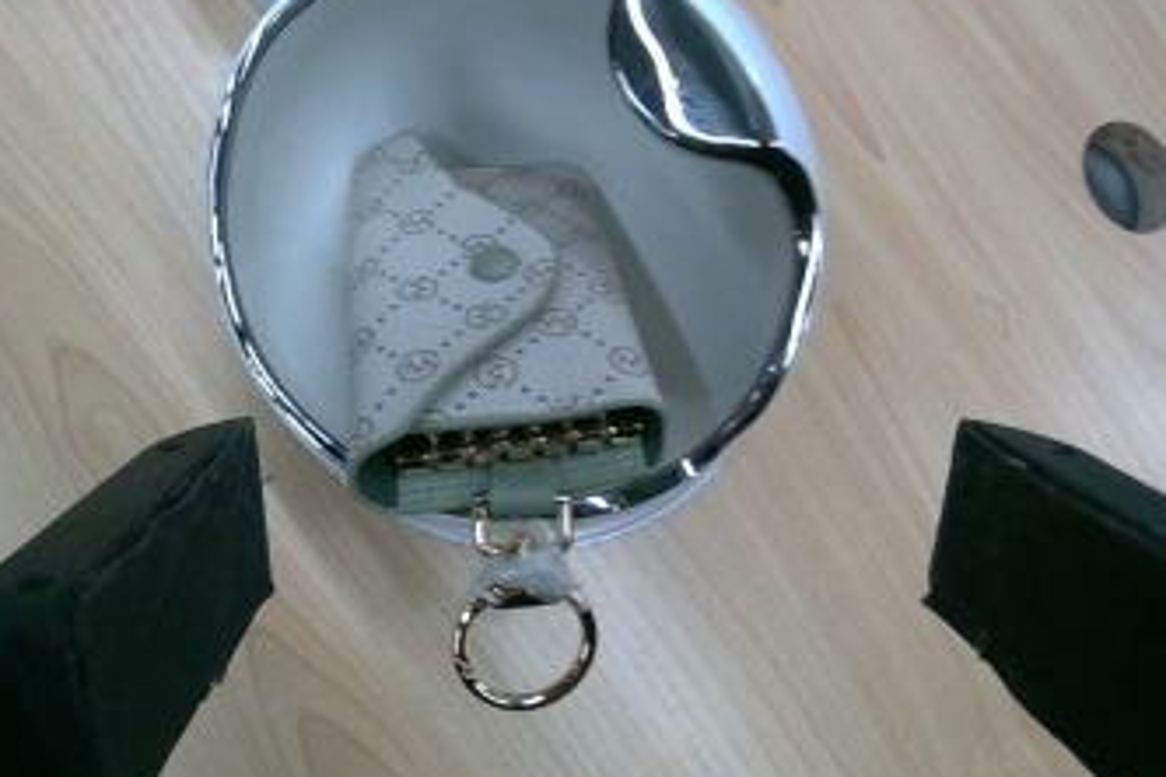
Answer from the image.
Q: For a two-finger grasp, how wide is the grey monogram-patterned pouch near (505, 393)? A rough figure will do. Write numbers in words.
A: two inches
